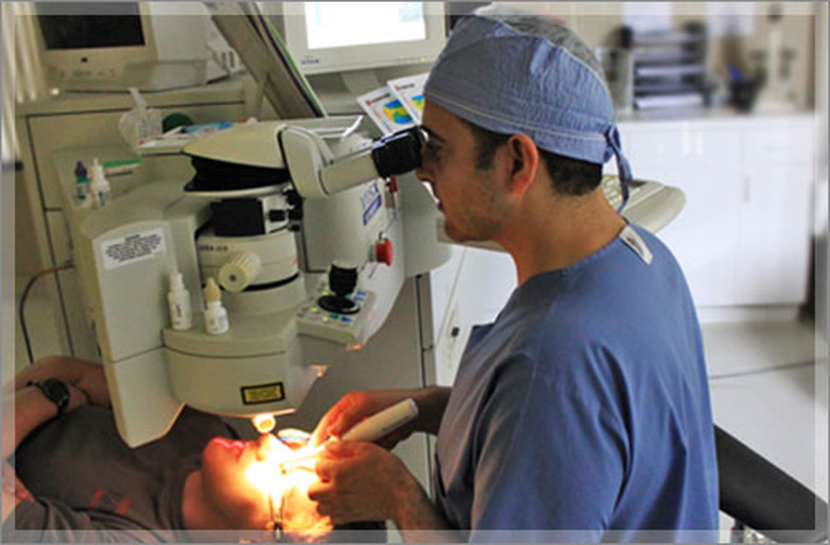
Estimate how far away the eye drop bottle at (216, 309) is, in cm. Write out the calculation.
Endpoints: (211, 278), (218, 334)
Real size ≈ 7.8 cm
Size in the image = sqrt((218 - 211)^2 + (334 - 278)^2) = 56 px
Focal length ≈ 750 px
Depth = focal length * real size / size in the image = 750 * 7.8 / 56 = 104.5 cm
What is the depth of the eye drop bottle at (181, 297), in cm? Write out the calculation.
Endpoints: (175, 270), (182, 330)
Real size ≈ 8.3 cm
Size in the image = sqrt((182 - 175)^2 + (330 - 270)^2) = 60 px
Depth = focal length * real size / size in the image = 750 * 8.3 / 60 = 103.8 cm
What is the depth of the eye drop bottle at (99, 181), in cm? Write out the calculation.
Endpoints: (92, 160), (106, 202)
Real size ≈ 7.2 cm
Size in the image = sqrt((106 - 92)^2 + (202 - 160)^2) = 44 px
Depth = focal length * real size / size in the image = 750 * 7.2 / 44 = 122.7 cm
